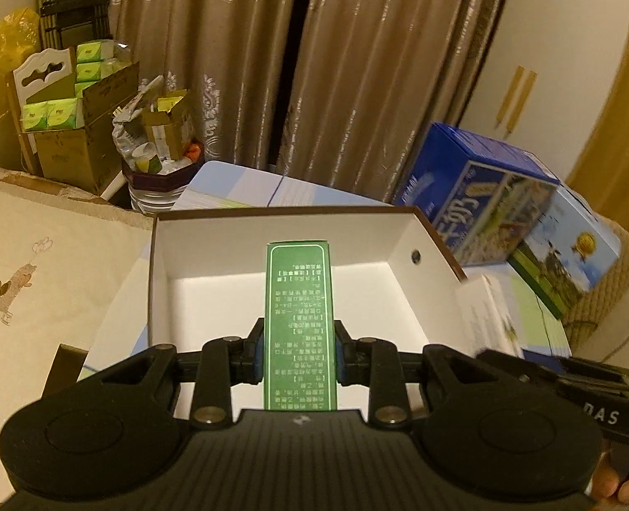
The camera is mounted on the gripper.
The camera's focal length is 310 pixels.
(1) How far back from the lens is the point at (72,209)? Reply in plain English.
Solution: In this image, the depth of the point at (72,209) is roughly 75.4 cm.
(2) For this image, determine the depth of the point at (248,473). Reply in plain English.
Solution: The point at (248,473) lies at roughly 4.4 cm from the camera.
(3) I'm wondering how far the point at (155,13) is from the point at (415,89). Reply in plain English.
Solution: In the real scene, the point at (415,89) and the point at (155,13) are separated by 128.8 cm, point to point.
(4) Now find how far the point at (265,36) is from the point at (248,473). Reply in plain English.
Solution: As the crow flies, the point at (248,473) to the point at (265,36) is 144.0 cm.
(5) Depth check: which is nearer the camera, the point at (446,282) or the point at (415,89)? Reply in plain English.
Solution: Between the point at (446,282) and the point at (415,89), the lens is nearest to the point at (446,282).
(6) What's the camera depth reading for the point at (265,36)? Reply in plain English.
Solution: In this image, the depth of the point at (265,36) is roughly 108.1 cm.
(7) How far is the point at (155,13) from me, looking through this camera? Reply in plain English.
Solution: The point at (155,13) appears at a camera distance of 99.8 cm.
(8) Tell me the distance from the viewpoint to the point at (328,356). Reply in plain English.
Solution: Measured from the camera, the point at (328,356) is 11.9 cm away.
